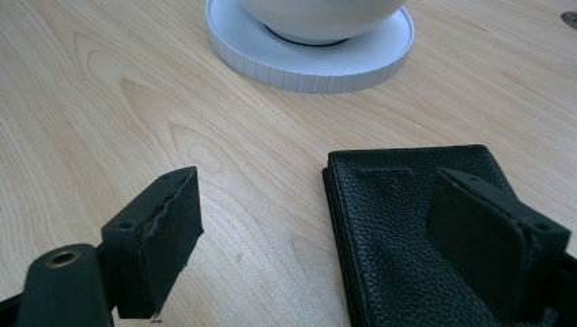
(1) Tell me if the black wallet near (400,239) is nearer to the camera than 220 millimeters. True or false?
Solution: true
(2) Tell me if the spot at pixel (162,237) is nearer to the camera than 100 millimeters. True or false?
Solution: true
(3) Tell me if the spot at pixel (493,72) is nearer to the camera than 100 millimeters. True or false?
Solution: false
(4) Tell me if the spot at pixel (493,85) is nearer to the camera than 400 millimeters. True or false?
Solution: true
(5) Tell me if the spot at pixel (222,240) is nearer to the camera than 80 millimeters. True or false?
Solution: false
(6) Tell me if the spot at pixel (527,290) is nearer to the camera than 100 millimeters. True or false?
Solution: true
